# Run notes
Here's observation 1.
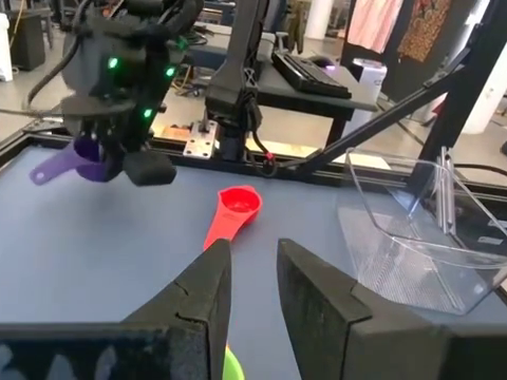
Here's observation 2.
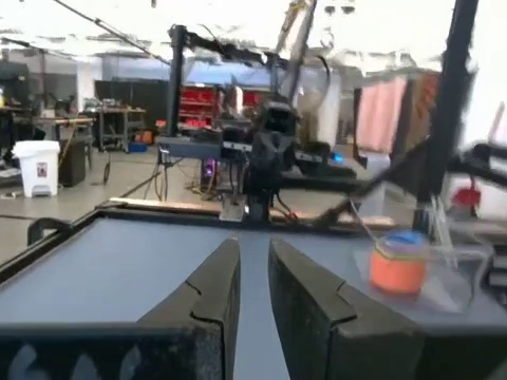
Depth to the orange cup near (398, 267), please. 0.496 m
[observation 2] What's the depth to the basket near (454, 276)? 0.477 m
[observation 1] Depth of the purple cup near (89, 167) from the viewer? 0.447 m
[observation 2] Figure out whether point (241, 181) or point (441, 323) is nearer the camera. point (441, 323)
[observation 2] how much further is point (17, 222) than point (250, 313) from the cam 2.602 m
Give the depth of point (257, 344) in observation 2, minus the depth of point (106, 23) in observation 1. 0.073 m
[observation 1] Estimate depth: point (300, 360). 0.081 m
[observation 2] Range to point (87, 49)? 4.943 m
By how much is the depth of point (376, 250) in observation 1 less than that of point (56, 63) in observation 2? 4.495 m
